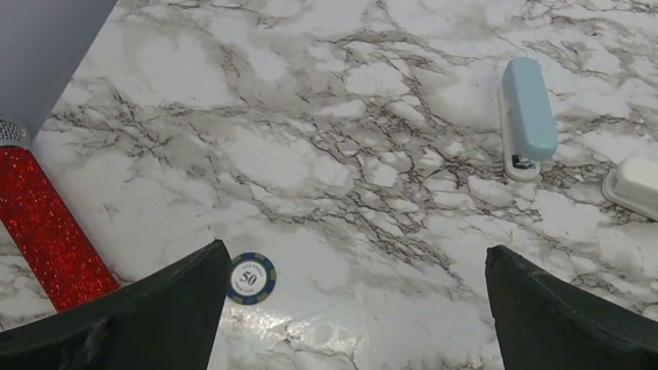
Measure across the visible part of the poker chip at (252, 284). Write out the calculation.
Physical span ≈ 3.9 cm
Opposite edges: (252, 253), (252, 304)
Span in the image = 304 - 253 = 51 px
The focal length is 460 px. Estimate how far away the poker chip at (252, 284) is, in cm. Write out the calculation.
Depth = focal length × physical span / span in the image = 460 × 3.9 / 51 = 35.2 cm
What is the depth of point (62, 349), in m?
0.071
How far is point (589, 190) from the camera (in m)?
0.394
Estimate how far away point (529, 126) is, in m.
0.359
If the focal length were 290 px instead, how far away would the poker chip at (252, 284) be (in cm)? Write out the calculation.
Depth = focal length × physical span / span in the image = 290 × 3.9 / 51 = 22.2 cm
